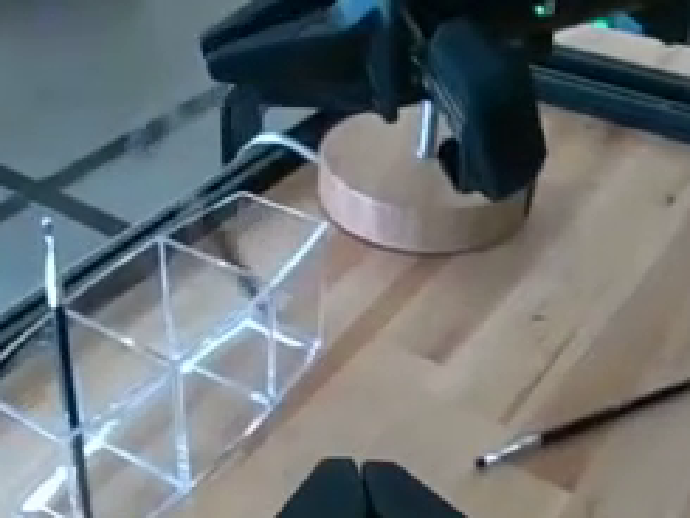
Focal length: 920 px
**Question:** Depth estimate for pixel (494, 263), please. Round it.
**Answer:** ~57 cm

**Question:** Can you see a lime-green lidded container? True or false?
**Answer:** false

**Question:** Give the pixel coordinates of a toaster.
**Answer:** toaster not found

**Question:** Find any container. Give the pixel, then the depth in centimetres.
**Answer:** (184, 358), 48 cm

